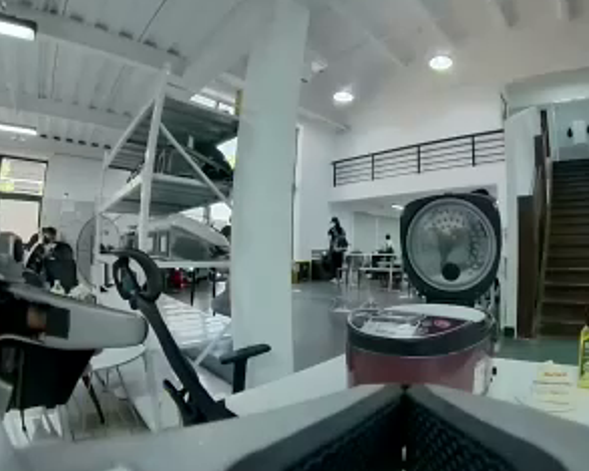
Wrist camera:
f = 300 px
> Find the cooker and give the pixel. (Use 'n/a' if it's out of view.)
[421, 345]
